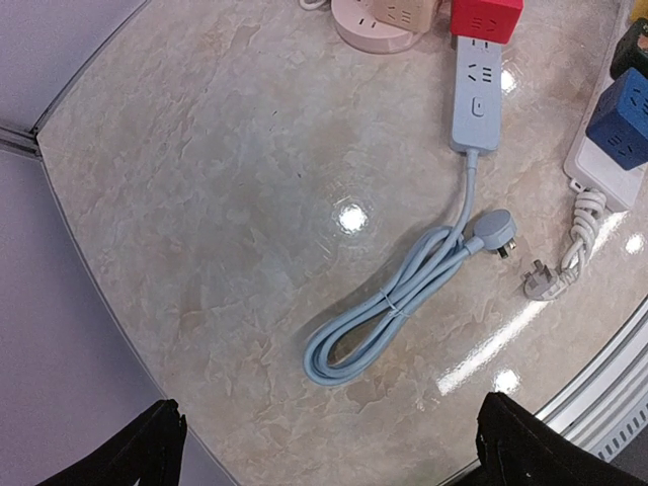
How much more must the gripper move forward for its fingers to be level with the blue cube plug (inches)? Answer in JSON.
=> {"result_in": 6.7}
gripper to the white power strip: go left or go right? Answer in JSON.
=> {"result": "right"}
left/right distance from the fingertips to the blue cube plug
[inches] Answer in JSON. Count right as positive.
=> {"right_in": 9.4}
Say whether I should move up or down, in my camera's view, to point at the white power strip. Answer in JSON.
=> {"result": "up"}
